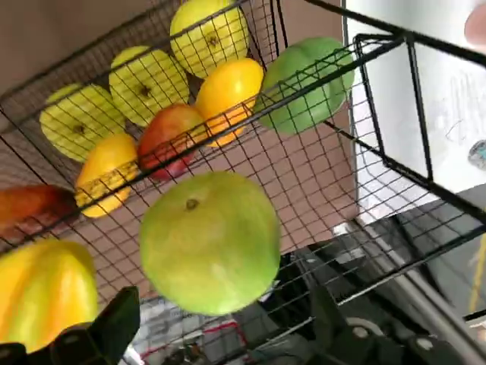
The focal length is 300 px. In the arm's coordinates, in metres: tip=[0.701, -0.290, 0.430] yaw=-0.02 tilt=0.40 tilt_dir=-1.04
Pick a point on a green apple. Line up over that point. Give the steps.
Green apple: at (150, 83)
Where the gripper would land: (223, 267)
Error right in the picture ≈ -0.050 m
Error up in the picture ≈ 0.067 m
Picture right, in the arm's axes = (cos(yaw), sin(yaw)) = (cos(-0.02), sin(-0.02)) = (1.000, -0.020)
Picture up, in the arm's axes = (-sin(yaw), cos(yaw)) = (0.020, 1.000)
Move = error right × picture right + error up × picture up = -0.050 × (1.000, -0.020) + 0.067 × (0.020, 1.000) = (-0.049, 0.068) m
New position = tip + move = (0.701, -0.290) + (-0.049, 0.068) = (0.652, -0.222) m
Length of the move = √((-0.049)² + 0.068²) = 0.084 m
Lined up before moving (within 0.02 m)? 0.084 ≥ 0.02, so no
